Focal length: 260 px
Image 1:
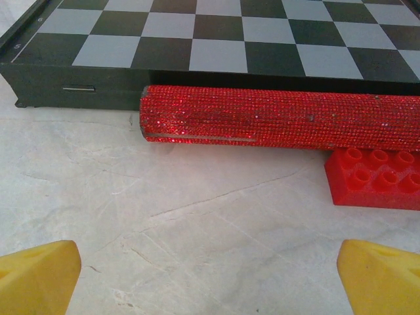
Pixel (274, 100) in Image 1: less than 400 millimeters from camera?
yep
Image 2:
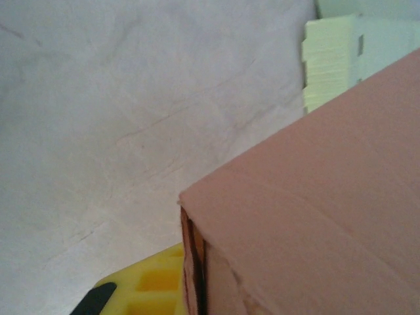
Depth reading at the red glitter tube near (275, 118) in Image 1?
156 millimeters
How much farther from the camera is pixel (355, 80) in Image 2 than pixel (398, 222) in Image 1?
122 millimeters
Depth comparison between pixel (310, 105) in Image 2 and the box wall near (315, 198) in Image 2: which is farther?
pixel (310, 105) in Image 2
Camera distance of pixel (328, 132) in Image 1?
156 millimeters
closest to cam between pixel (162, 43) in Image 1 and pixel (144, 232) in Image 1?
pixel (144, 232) in Image 1
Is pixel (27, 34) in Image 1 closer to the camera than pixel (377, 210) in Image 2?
nope
